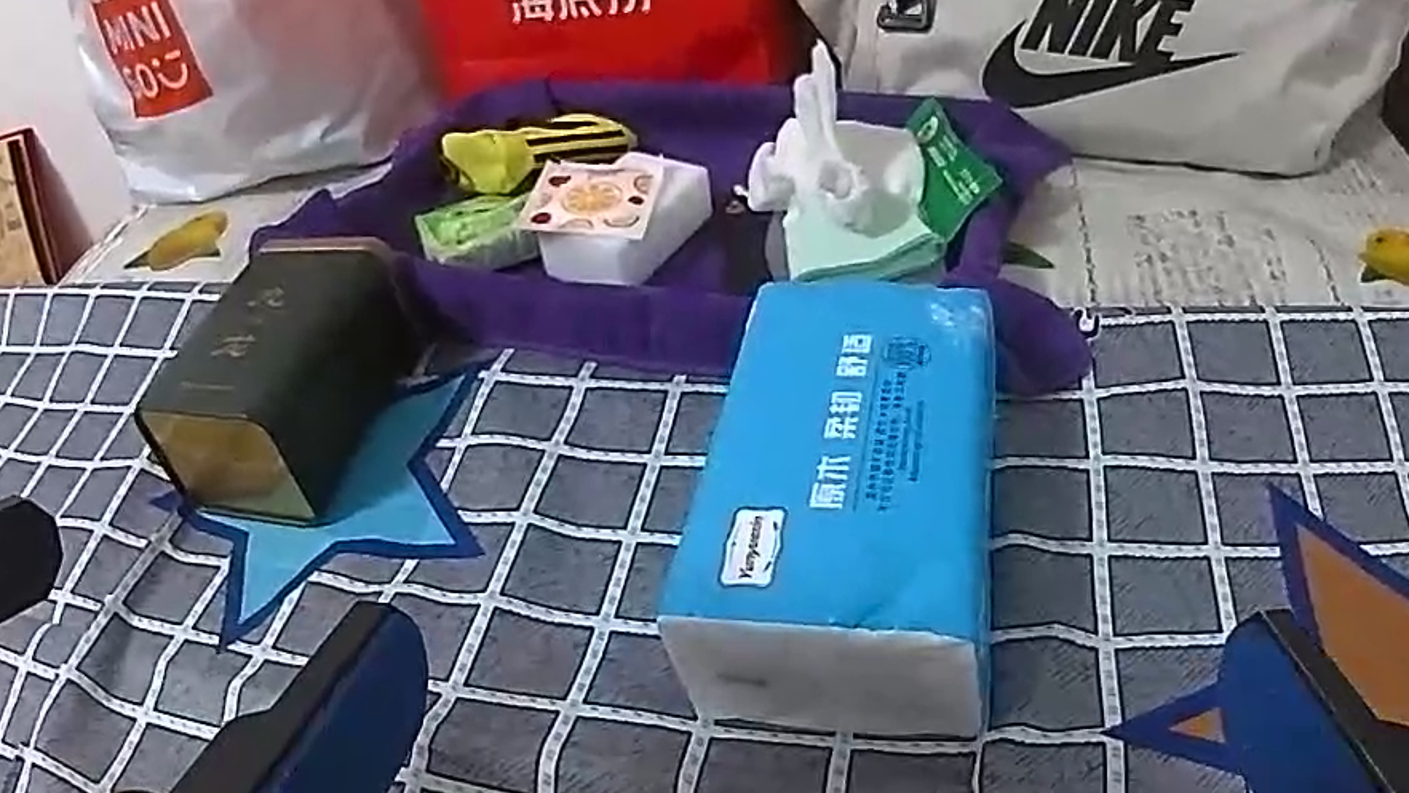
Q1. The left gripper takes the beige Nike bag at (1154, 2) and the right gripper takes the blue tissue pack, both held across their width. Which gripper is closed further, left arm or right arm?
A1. right arm

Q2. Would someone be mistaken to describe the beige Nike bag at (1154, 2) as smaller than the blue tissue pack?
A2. yes

